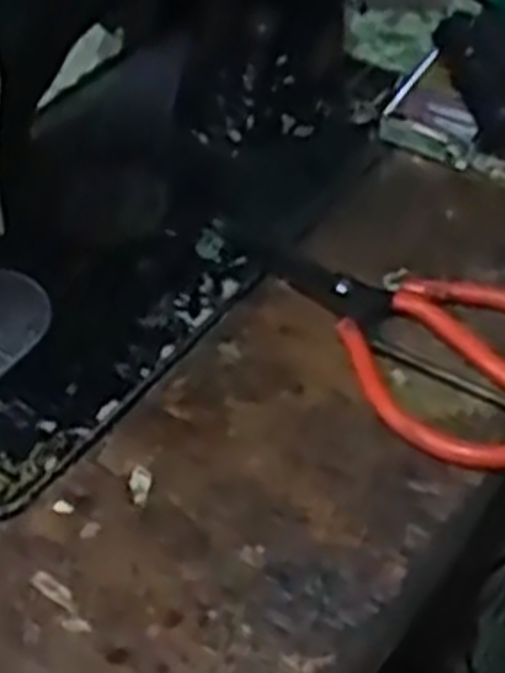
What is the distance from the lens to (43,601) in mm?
429

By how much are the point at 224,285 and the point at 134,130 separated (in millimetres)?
120

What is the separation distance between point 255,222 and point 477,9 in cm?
21.0

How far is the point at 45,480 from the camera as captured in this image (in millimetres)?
469

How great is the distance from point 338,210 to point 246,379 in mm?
140

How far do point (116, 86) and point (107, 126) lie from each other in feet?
0.12

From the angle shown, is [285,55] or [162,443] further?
[285,55]

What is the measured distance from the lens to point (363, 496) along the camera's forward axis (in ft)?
1.54

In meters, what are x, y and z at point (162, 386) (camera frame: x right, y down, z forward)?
(-0.041, 0.023, 0.505)

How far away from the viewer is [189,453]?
0.48m

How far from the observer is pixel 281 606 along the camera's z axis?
430 mm

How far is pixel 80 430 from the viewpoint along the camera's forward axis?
48.6 cm

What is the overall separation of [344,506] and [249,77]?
0.818 feet

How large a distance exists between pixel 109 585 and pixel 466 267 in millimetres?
246

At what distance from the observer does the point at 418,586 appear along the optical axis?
441 millimetres

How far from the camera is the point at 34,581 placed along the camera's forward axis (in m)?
0.43

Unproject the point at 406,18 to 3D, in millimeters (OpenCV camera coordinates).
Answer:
(97, -201, 712)

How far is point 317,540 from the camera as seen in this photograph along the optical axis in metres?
0.45

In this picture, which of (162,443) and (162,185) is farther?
(162,185)

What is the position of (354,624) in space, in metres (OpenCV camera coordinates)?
(0.039, 0.110, 0.428)
